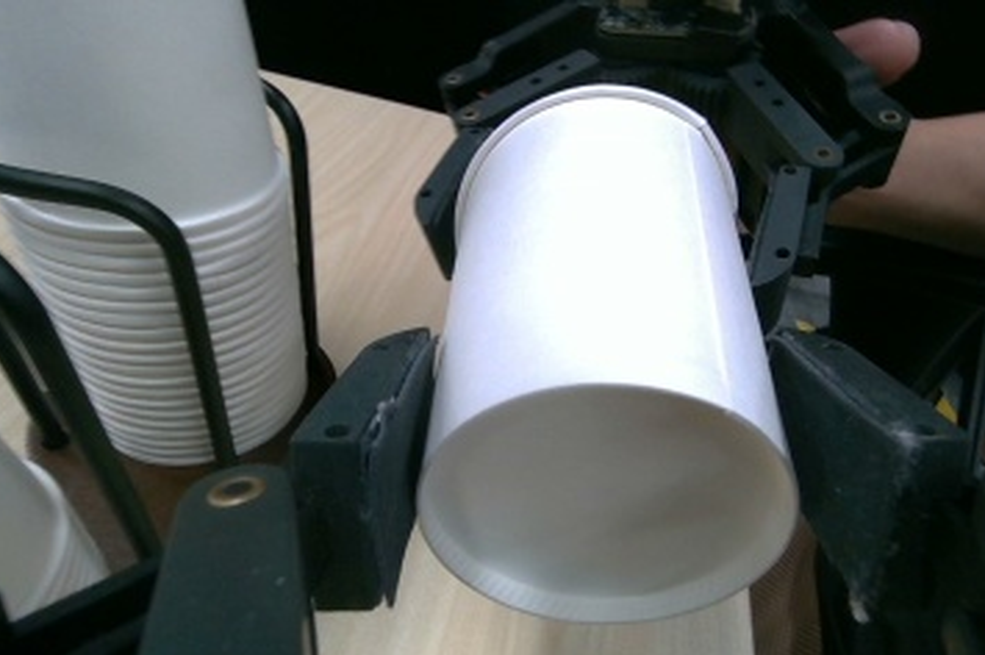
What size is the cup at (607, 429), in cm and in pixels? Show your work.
Actual size ≈ 10.1 cm
Edges: (607, 87), (607, 620)
Apparent size = 620 - 87 = 533 px
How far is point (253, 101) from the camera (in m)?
0.169
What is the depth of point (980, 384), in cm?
119.2
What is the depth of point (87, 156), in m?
0.145
